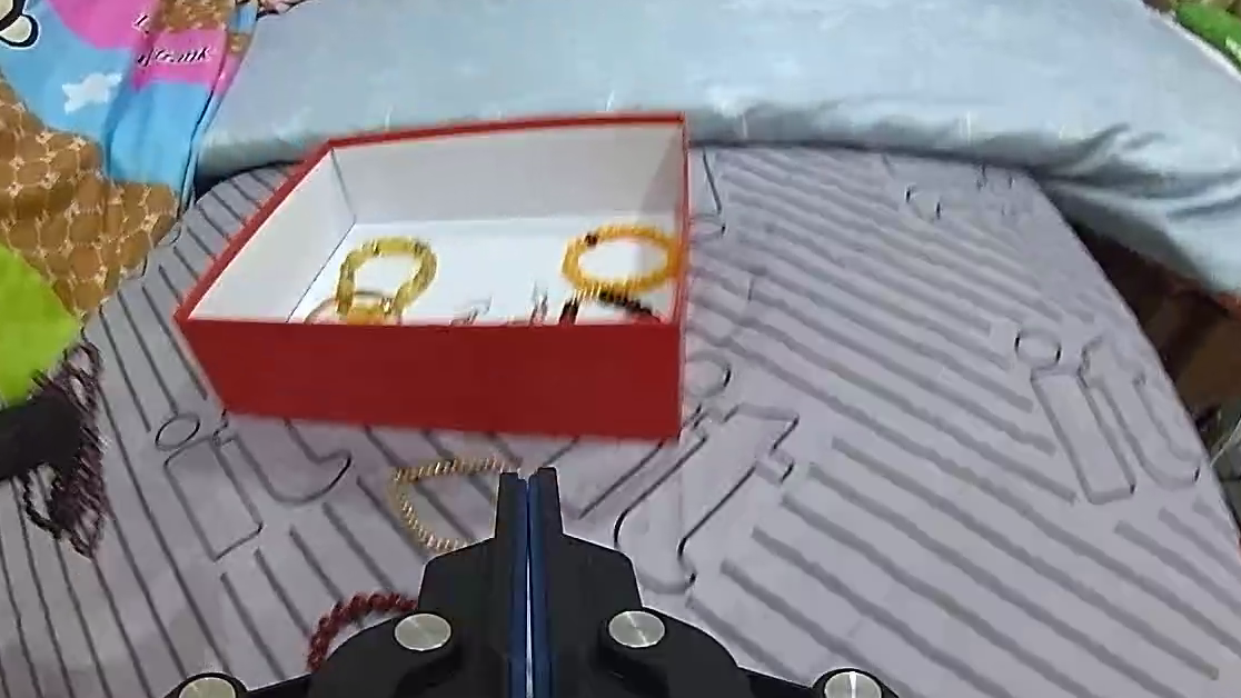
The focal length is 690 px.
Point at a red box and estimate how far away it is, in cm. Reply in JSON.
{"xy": [448, 374], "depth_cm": 27.4}
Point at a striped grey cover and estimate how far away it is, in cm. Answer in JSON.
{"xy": [915, 468], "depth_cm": 24.4}
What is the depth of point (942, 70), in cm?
47.2
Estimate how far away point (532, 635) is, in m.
0.082
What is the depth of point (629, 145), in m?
0.386
